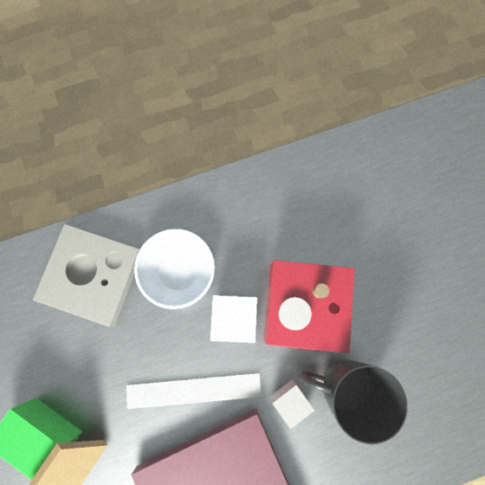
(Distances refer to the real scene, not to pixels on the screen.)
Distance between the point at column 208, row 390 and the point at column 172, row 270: 6.7 in
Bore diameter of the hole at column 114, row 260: 1.0 in
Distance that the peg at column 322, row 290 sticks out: 0.6 in
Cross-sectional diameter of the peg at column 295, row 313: 1.5 in
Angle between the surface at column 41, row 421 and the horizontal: 90°
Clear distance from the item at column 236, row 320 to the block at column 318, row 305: 0.5 in
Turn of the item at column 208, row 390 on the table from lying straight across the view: 5°
